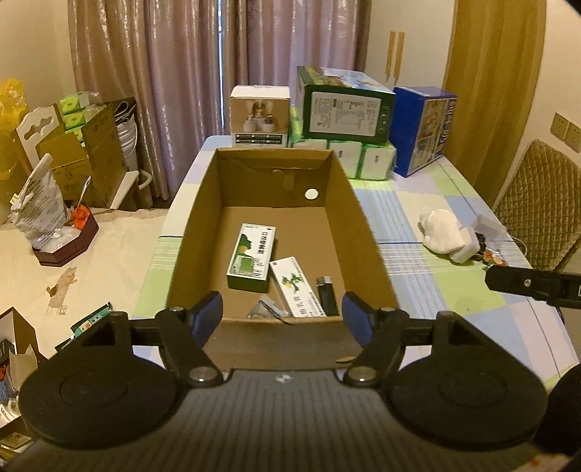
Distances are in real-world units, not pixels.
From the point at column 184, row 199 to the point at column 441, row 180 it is 0.69 m.
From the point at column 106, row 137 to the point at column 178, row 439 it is 1.37 m.
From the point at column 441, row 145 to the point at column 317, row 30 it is 1.02 m.
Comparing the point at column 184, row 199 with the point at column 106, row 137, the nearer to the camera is the point at column 184, row 199.
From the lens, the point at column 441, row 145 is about 0.75 m away.
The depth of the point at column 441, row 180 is 0.68 m.
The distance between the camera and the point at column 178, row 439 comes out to 0.04 m.
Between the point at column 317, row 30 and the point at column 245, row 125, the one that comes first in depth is the point at column 245, row 125.
